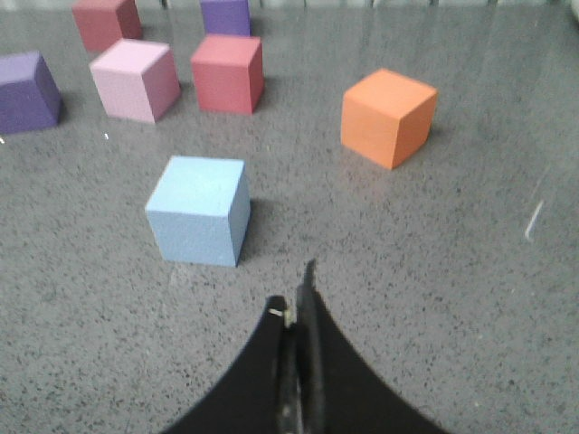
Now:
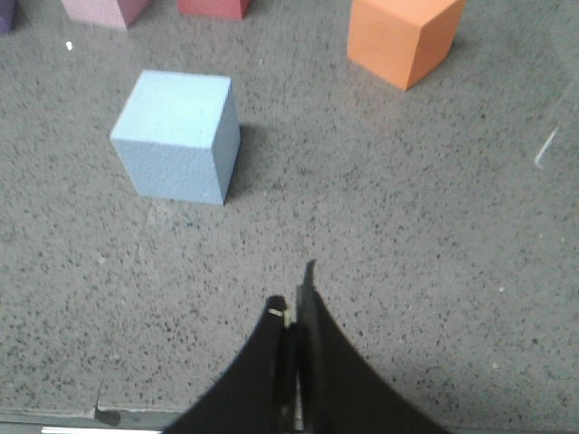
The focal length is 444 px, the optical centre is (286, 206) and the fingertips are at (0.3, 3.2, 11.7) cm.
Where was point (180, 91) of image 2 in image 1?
[203, 172]
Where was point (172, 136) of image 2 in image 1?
[195, 208]
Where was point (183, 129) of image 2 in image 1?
[204, 202]
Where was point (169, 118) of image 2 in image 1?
[193, 193]
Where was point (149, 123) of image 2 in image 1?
[177, 197]
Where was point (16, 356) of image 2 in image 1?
[53, 400]
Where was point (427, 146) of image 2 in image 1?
[411, 216]
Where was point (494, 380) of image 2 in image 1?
[476, 417]
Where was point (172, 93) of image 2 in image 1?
[196, 173]
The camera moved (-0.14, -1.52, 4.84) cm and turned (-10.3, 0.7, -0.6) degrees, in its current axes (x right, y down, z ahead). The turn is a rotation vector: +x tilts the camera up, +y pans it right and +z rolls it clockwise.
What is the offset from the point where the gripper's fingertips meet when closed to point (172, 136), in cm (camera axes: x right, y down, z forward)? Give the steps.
Match in image 1: (195, 208)
Lens distortion: small
Without the rotation = (195, 208) rotated by (10.3, -0.7, 0.6) degrees = (188, 126)
Shift in x = 188 - 172 = 16 px
Pixels from centre = 188 - 286 = -98 px
Depth = (focal length * move right - pixels from centre * move ahead) / shift = (444 * (-0.14) - (-98) * 4.84) / 16 = (-62.16 - (-474.32)) / 16 = 412.16 / 16 = 25.8 cm
Right of the camera = (x - centre x) * depth / focal length = (172 - 286) * 25.8 / 444 = -6.6 cm
Down from the camera = (y - centre y) * depth / focal length = (136 - 206) * 25.8 / 444 = -4.1 cm
From the fingertips = (right, down, depth) - fingertips = (-6.6, -4.1, 25.8) - (0.3, 3.2, 11.7) = (-6.9, -7.3, 14.1) cm
Is that point where the fingertips would close? no
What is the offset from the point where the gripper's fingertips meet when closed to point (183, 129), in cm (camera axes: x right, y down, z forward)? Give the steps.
Match in image 1: (204, 202)
Lens distortion: small
Without the rotation = (204, 202) rotated by (10.3, -0.7, 0.6) degrees = (197, 120)
Shift in x = 197 - 183 = 14 px
Pixels from centre = 197 - 286 = -89 px
Depth = (focal length * move right - pixels from centre * move ahead) / shift = (444 * (-0.14) - (-89) * 4.84) / 14 = (-62.16 - (-430.76)) / 14 = 368.6 / 14 = 26.3 cm
Right of the camera = (x - centre x) * depth / focal length = (183 - 286) * 26.3 / 444 = -6.1 cm
Down from the camera = (y - centre y) * depth / focal length = (129 - 206) * 26.3 / 444 = -4.6 cm
From the fingertips = (right, down, depth) - fingertips = (-6.1, -4.6, 26.3) - (0.3, 3.2, 11.7) = (-6.4, -7.8, 14.6) cm
Is that point where the fingertips would close? no
